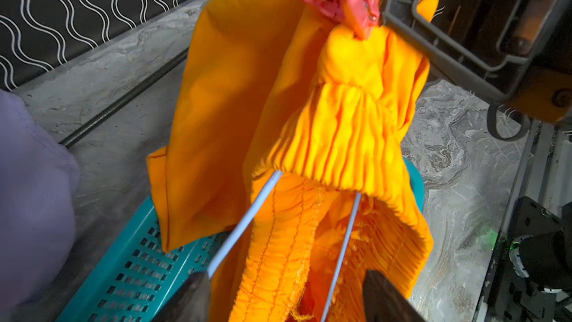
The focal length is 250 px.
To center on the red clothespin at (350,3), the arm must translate right.
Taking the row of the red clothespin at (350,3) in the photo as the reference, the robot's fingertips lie below it.
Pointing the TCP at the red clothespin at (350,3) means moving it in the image up.
